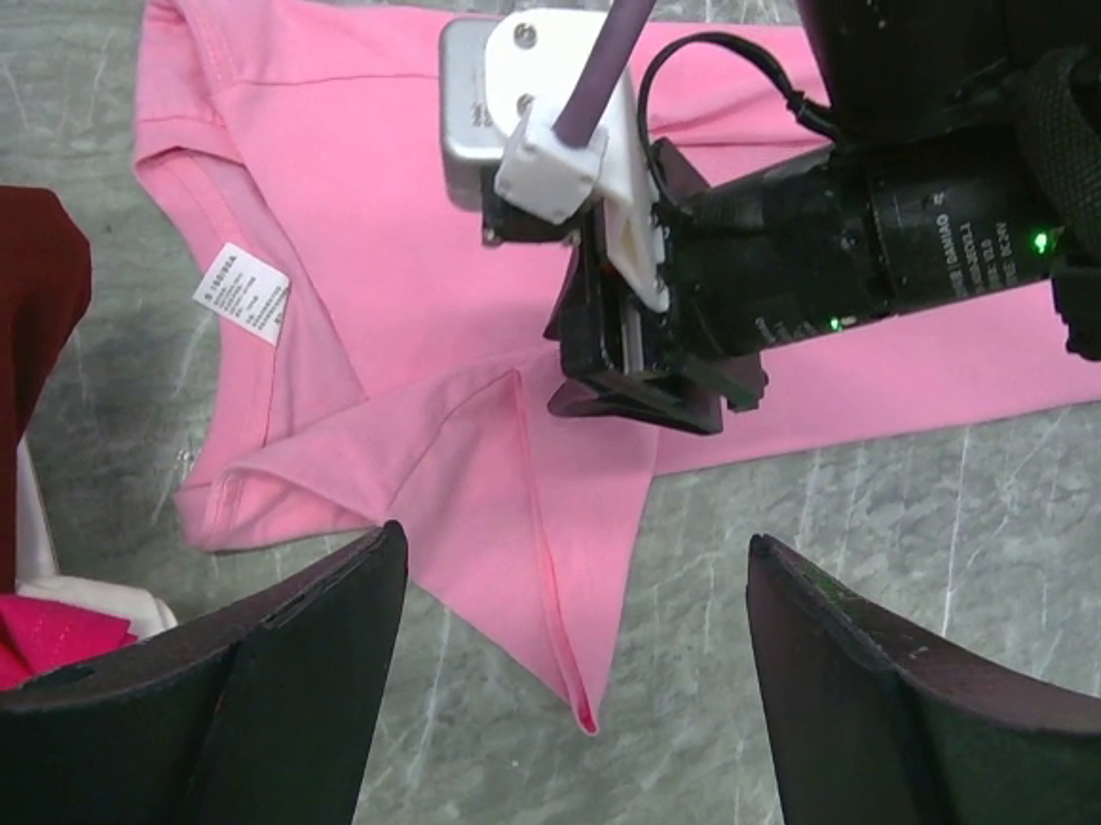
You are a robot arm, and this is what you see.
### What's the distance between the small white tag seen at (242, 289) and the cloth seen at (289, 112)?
Best guess: 91 mm.

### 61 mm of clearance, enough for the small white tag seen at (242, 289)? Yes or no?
Yes

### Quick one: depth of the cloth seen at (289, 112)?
Looks like 350 mm.

